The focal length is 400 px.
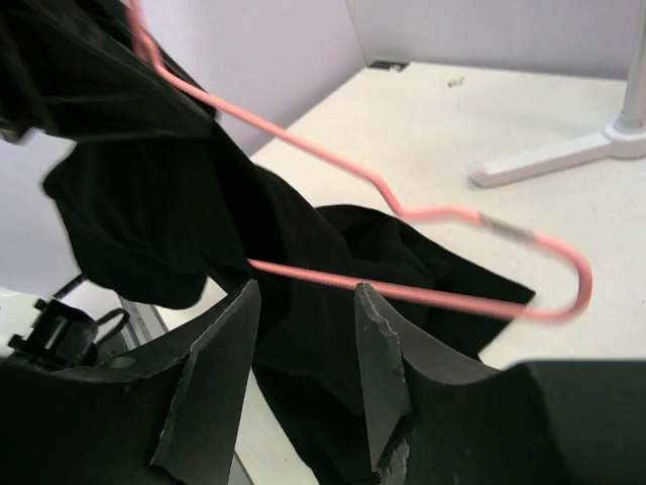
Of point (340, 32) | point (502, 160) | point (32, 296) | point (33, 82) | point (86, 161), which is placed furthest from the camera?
point (340, 32)

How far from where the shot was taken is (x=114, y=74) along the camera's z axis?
7.62 inches

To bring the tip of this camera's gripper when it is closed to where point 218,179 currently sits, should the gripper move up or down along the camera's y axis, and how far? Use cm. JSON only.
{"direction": "up", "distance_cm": 5.7}

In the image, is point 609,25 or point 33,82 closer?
point 33,82

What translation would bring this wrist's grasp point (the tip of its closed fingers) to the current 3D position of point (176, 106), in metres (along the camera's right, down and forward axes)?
(-0.070, -0.090, 0.056)

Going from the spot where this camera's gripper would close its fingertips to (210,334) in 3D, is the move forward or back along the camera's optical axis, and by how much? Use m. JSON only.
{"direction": "back", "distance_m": 0.058}

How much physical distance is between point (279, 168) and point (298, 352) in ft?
1.817

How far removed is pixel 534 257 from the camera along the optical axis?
0.425 meters

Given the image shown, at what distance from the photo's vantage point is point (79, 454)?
0.135ft

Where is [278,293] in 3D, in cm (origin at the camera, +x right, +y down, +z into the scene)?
(-2.7, 2.7, 24.0)

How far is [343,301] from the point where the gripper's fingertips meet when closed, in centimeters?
13.6

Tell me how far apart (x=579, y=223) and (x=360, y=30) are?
69.1 cm

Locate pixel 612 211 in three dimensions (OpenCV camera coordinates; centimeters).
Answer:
(31.4, -4.0, 42.5)

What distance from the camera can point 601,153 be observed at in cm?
47.0

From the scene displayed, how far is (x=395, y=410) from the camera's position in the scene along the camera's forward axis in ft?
0.226

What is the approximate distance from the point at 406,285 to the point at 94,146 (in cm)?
29.5

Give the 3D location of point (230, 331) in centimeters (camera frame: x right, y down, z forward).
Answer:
(-2.4, 2.1, 10.0)

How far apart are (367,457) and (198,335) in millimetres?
52

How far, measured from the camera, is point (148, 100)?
0.668 feet

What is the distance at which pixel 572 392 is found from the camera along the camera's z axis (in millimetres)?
33

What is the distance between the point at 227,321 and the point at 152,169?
0.581 ft

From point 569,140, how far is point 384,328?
1.690 feet

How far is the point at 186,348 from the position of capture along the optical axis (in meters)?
0.083

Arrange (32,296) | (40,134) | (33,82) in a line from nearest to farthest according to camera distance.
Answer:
(33,82) < (32,296) < (40,134)

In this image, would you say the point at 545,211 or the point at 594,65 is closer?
the point at 545,211

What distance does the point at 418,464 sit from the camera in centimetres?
6.3

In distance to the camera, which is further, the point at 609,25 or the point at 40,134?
the point at 40,134
